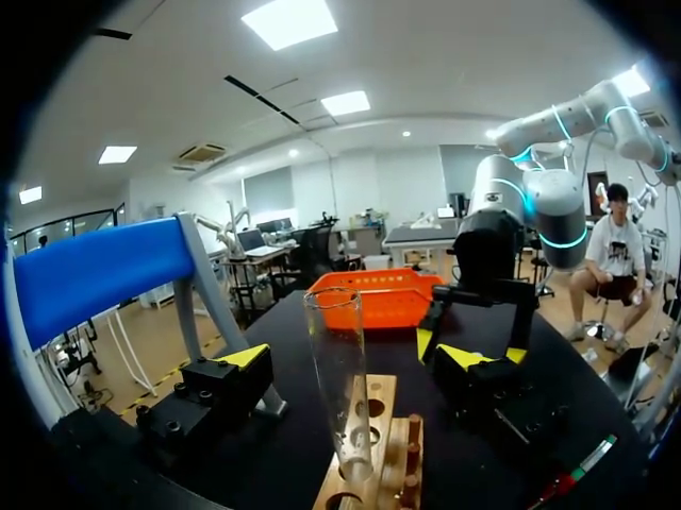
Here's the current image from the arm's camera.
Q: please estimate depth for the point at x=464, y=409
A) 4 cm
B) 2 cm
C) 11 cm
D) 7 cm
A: D
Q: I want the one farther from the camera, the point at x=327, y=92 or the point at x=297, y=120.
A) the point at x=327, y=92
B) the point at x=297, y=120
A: B
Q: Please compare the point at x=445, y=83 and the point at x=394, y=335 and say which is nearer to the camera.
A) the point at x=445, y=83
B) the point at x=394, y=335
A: B
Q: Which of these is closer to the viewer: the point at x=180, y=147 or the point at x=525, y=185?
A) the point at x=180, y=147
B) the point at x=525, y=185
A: B
